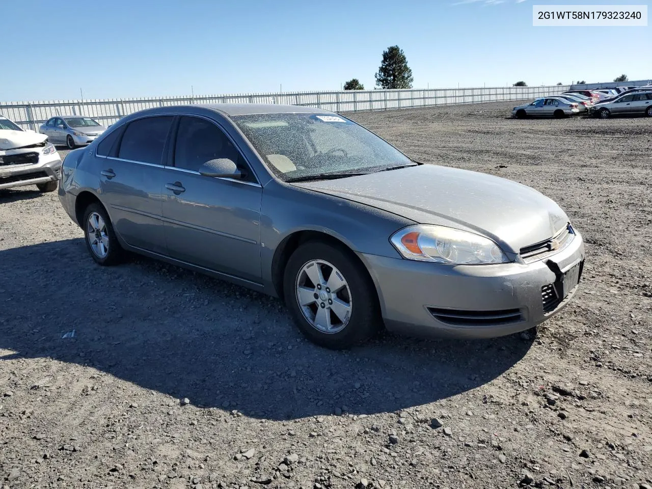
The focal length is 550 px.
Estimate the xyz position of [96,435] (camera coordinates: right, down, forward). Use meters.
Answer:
(-1.24, 1.03, 2.96)

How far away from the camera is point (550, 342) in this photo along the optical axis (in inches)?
153

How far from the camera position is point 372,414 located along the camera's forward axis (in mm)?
3102

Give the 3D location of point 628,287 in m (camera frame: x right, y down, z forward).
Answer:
(2.68, 0.38, 4.85)

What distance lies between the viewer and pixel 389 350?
3.83 m

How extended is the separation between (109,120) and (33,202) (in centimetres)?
2427

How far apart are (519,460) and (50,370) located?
9.91 ft

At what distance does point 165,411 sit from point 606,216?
21.7 ft

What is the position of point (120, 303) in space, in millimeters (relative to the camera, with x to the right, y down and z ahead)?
(-1844, 532, 4914)

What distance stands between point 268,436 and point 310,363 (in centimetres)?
84

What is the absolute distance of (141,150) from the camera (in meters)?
5.26

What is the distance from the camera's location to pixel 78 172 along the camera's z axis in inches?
235

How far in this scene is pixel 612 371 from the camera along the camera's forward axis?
346 cm

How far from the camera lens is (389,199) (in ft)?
12.3

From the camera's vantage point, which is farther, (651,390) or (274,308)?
(274,308)

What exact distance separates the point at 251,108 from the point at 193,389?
2.61 meters

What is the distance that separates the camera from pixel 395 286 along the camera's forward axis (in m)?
3.40

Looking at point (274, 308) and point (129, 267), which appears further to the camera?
point (129, 267)

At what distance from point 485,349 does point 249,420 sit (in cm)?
172

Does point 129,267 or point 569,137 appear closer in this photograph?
point 129,267

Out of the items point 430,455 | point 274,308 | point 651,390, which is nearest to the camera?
point 430,455

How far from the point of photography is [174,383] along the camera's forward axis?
3.51 metres

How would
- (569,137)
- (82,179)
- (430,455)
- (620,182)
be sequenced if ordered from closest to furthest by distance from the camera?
(430,455)
(82,179)
(620,182)
(569,137)
